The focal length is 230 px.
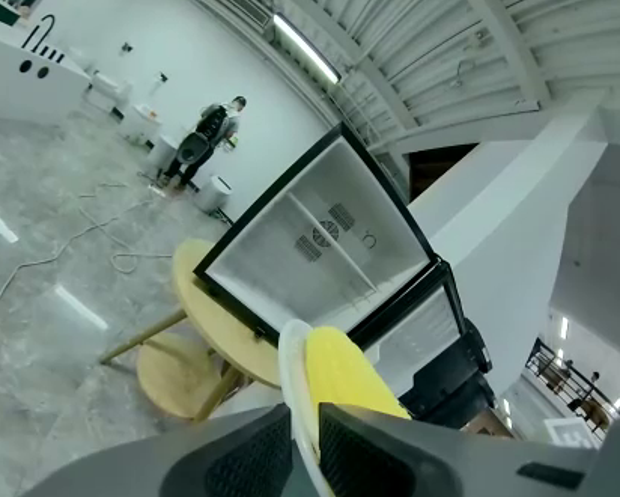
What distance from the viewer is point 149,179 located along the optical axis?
241.3 cm

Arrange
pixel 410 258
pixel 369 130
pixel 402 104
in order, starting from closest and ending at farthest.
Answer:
pixel 410 258, pixel 402 104, pixel 369 130

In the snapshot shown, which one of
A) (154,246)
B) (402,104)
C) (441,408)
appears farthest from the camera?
(402,104)

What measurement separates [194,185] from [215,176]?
45.2cm

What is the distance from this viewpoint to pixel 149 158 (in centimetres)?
285.0

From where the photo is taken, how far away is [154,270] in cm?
139.7

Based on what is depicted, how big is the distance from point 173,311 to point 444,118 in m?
3.00

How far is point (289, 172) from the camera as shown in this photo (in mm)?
470

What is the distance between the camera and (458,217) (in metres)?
0.85

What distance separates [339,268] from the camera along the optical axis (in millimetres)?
760

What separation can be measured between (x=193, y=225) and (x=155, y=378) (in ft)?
7.20

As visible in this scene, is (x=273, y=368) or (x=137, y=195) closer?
(x=273, y=368)

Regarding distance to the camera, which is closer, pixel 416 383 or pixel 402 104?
pixel 416 383

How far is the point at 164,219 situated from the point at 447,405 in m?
2.99

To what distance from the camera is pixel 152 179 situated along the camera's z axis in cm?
248.5

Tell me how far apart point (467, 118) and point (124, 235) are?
2.93 meters

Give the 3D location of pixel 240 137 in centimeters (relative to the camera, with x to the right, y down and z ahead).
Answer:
(-106.9, -176.9, 343.5)

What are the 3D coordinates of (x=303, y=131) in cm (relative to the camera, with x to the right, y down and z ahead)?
(-9.9, -191.7, 364.8)

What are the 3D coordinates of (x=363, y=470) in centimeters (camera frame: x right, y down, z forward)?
(2.2, 8.2, 6.0)

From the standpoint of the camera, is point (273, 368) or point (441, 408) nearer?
point (273, 368)

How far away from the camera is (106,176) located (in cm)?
168.5

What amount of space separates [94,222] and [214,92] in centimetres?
305.8

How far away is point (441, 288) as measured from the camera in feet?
1.78
